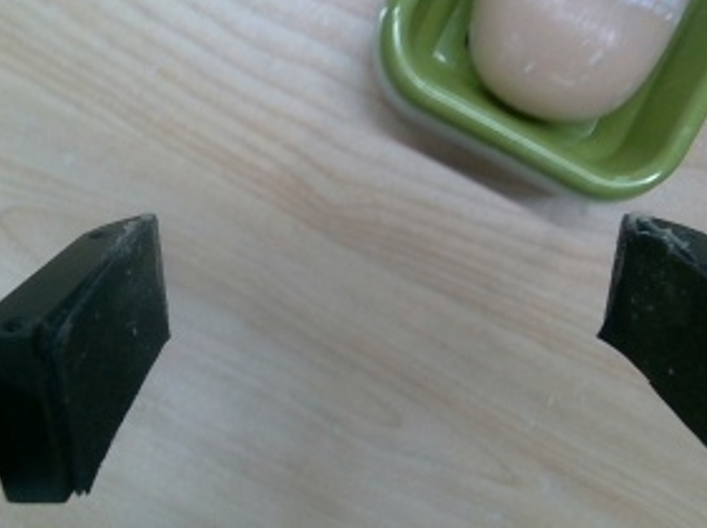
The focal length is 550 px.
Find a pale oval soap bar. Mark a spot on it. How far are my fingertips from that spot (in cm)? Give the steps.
Where the fingertips would meet: at (399, 257), depth ≈ 11.2 cm
Pale oval soap bar: at (579, 26), depth ≈ 14.2 cm
Forward = object depth − fingertip depth = 14.2 − 11.2 = 3.0 cm
Right of the fingertips ≈ 4.9 cm
Down from the fingertips ≈ -5.8 cm
Straight-line distance = √(forward² + right² + down²) = √(3.0² + 4.9² + (-5.8)²) = 8.2 cm
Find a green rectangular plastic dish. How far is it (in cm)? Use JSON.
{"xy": [630, 152], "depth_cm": 15.9}
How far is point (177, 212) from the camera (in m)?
0.183
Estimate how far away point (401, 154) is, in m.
0.180
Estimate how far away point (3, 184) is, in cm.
18.3
